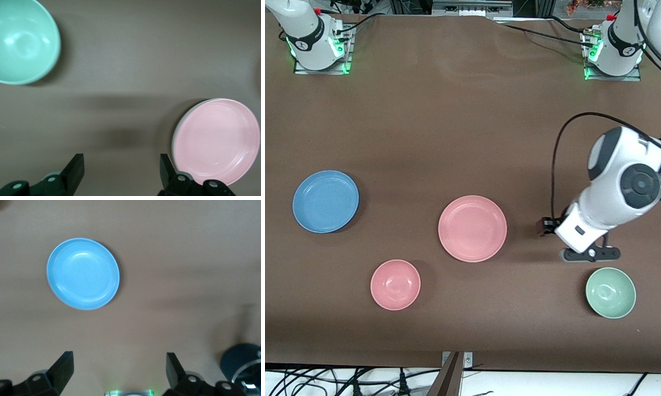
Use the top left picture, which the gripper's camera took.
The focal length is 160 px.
So is the pink plate @ 217,141 left of the fingers, or right of them? Answer: I'm going with right.
What is the distance between the camera and the pink plate @ 217,141? Answer in inches. Round it. Answer: Close to 14 inches.
